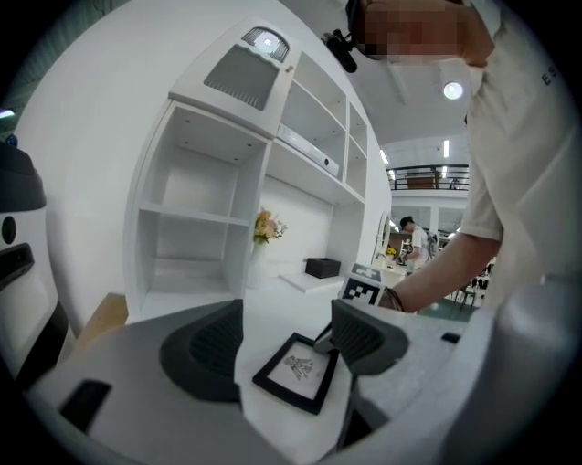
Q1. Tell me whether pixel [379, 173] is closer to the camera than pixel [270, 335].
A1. No

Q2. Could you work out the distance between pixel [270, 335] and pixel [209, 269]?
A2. Approx. 36.8 cm

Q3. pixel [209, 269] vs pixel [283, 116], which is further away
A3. Pixel [283, 116]

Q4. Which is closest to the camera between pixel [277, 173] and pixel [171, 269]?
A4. Pixel [171, 269]

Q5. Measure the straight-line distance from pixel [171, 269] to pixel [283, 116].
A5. Approx. 84.6 cm

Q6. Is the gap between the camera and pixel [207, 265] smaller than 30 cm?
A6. No

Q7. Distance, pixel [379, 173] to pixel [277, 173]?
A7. Approx. 177.8 cm

